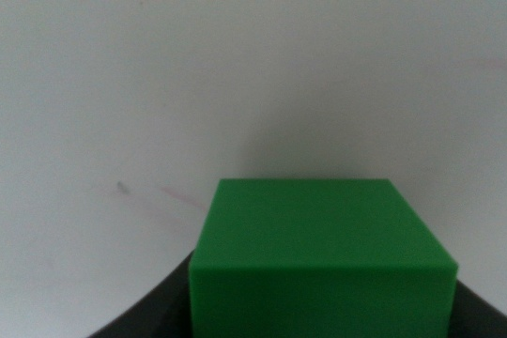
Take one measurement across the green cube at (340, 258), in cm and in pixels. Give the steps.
Real span ~ 5.1 cm
Endpoints: (192, 258), (452, 258)
Span in pixels = 452 - 192 = 260 px
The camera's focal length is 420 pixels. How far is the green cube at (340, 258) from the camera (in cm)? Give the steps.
Distance = focal length * real span / span in pixels = 420 * 5.1 / 260 = 8.2 cm
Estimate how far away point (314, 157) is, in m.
0.134
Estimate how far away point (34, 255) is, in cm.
13.8
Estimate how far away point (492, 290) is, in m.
0.152
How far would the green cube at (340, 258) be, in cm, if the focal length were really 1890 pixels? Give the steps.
Distance = focal length * real span / span in pixels = 1890 * 5.1 / 260 = 37.1 cm
